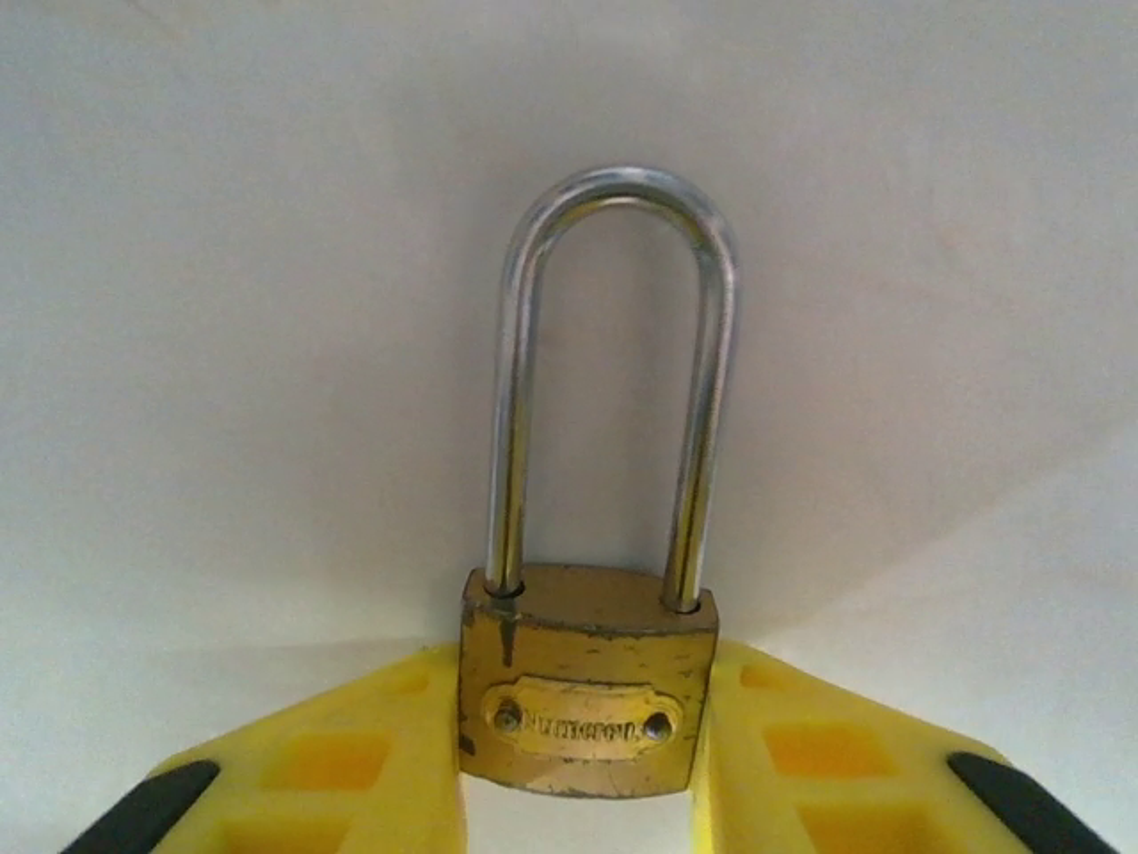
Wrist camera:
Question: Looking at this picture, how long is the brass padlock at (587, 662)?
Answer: 69 millimetres

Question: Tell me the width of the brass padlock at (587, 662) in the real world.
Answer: 24 millimetres

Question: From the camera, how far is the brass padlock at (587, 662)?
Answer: 77 millimetres

